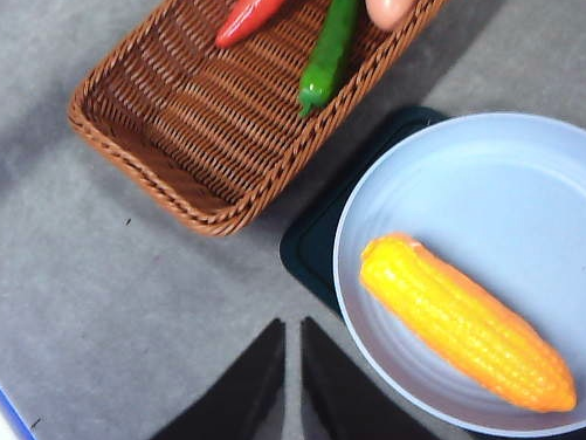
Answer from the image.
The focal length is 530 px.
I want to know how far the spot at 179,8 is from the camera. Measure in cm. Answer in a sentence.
It's about 42.8 centimetres away.

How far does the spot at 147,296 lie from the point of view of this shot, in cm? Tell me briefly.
Maybe 39.8 centimetres.

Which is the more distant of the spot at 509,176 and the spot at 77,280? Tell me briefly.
The spot at 77,280, I'd say.

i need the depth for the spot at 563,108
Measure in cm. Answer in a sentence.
I'd say 37.5 centimetres.

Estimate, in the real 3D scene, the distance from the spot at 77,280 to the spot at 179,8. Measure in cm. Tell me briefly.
23.4 centimetres

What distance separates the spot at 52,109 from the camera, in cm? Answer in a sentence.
Its depth is about 49.9 centimetres.

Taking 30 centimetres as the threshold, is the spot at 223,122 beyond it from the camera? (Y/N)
Y

